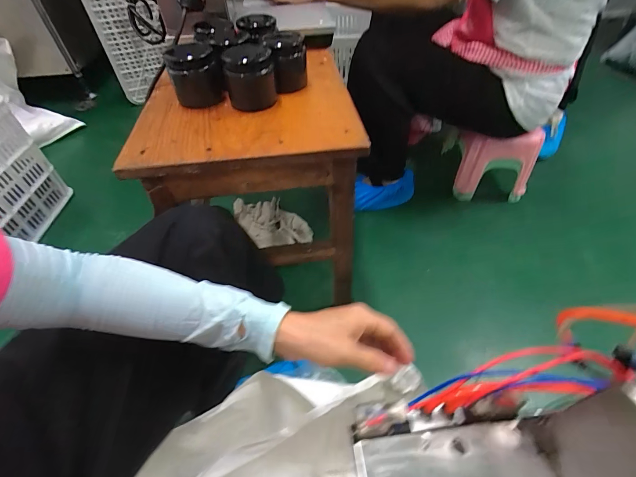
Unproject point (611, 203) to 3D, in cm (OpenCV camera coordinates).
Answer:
(81.2, -9.7, 89.2)

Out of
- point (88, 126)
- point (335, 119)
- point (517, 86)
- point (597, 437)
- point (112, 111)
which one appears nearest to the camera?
point (597, 437)

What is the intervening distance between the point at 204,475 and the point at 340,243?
377 millimetres

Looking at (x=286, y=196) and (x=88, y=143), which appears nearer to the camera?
(x=286, y=196)

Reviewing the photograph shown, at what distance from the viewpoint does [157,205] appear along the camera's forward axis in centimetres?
43.4

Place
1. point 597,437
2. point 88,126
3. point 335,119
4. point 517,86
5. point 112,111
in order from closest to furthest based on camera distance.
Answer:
point 597,437, point 335,119, point 517,86, point 88,126, point 112,111

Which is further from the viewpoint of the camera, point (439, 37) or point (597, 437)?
point (439, 37)

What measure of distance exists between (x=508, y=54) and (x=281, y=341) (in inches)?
30.27

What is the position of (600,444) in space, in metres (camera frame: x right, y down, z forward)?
(0.250, 0.182, 0.285)

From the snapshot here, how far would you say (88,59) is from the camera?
127.2 cm

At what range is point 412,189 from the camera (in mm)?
965

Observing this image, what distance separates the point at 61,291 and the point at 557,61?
37.21 inches

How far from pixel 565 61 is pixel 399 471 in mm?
826

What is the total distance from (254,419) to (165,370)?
0.18 metres

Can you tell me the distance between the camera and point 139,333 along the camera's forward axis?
309 millimetres

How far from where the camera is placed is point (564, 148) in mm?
1043

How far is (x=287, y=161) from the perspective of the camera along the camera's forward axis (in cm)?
38.9

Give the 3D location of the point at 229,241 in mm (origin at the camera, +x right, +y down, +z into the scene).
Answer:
(-107, 3, 388)

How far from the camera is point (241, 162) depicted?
38.3cm

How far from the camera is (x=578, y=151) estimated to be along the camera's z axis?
101.9cm

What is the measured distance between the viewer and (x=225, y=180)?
0.41 m

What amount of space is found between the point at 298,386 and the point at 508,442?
0.928ft

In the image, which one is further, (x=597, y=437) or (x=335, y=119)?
(x=335, y=119)
